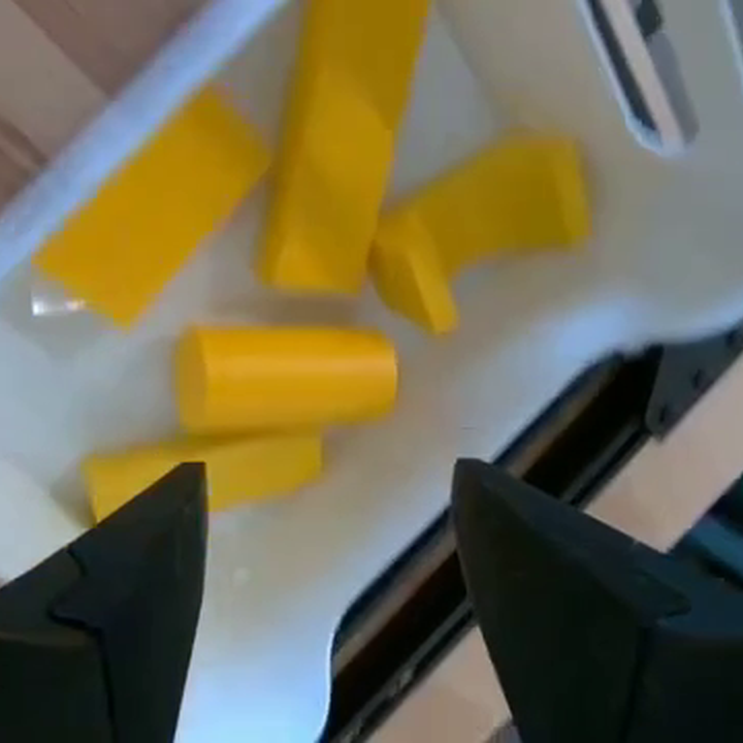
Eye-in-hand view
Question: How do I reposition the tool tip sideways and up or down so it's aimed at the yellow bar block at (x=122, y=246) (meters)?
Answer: 0.050 left, 0.026 up

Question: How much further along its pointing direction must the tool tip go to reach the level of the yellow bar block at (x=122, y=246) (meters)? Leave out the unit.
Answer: 0.078

